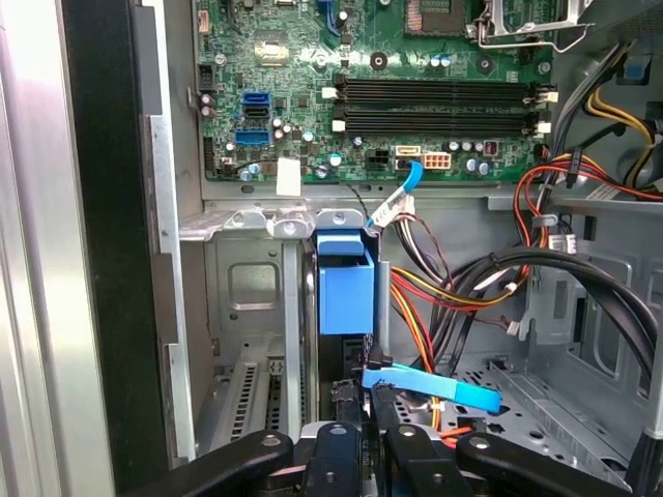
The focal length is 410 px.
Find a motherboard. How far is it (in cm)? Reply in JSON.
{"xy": [355, 88], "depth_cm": 28.2}
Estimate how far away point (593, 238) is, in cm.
26.6
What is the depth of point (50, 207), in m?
0.129
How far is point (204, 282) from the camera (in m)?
0.307
